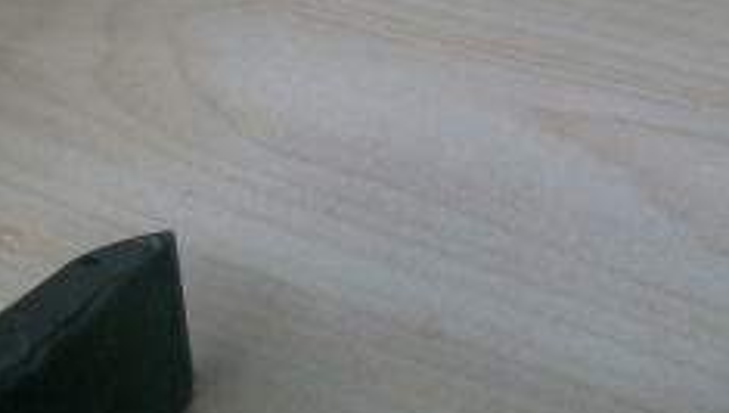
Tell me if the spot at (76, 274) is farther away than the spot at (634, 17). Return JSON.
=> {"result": false}
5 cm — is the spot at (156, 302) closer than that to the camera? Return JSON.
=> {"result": false}
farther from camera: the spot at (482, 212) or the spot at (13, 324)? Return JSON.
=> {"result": "spot at (482, 212)"}
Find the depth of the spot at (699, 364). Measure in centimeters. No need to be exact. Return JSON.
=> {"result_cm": 9}
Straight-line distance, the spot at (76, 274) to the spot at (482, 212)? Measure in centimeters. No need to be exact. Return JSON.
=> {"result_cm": 6}
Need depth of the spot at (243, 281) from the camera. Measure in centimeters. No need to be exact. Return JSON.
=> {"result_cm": 11}
